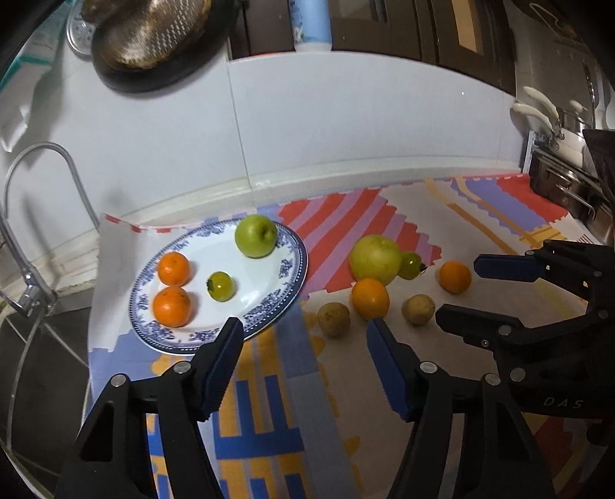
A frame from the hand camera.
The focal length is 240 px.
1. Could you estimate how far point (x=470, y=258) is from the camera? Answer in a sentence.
The distance between the lens and point (x=470, y=258) is 24.0 centimetres.
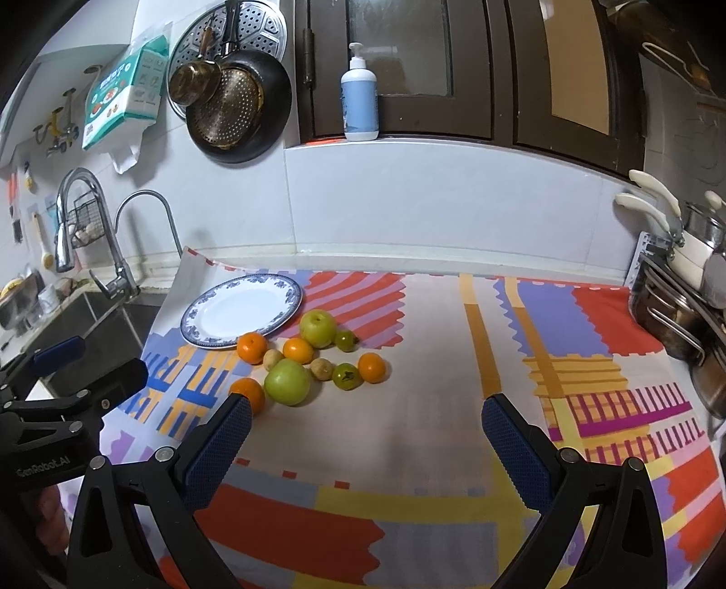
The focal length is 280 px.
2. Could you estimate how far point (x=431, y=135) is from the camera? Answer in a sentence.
The distance between the lens and point (x=431, y=135) is 42.8 centimetres.
